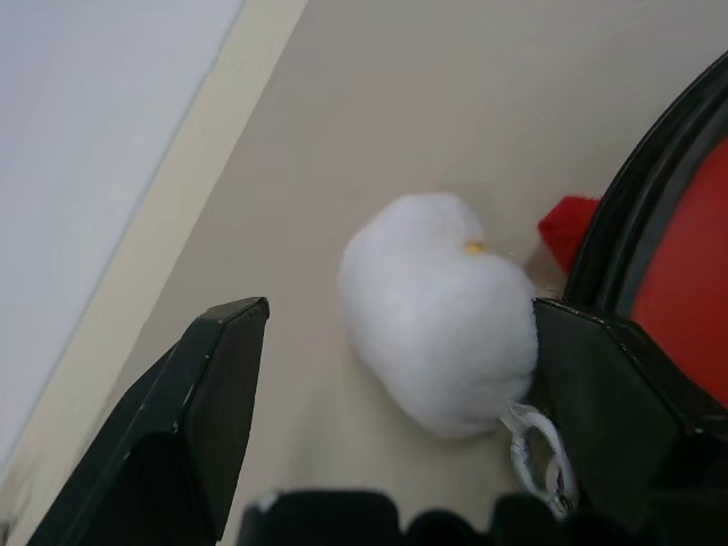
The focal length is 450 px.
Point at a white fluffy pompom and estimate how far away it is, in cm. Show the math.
Pixel: (438, 342)
Edges: (365, 226), (573, 470)
Apparent size = √((573 - 365)² + (470 - 226)²) = 321 px
Actual size ≈ 7.8 cm
Distance = focal length · actual size / apparent size = 450 · 7.8 / 321 = 10.9 cm
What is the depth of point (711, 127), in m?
0.10
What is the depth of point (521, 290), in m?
0.11
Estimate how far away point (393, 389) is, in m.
0.11
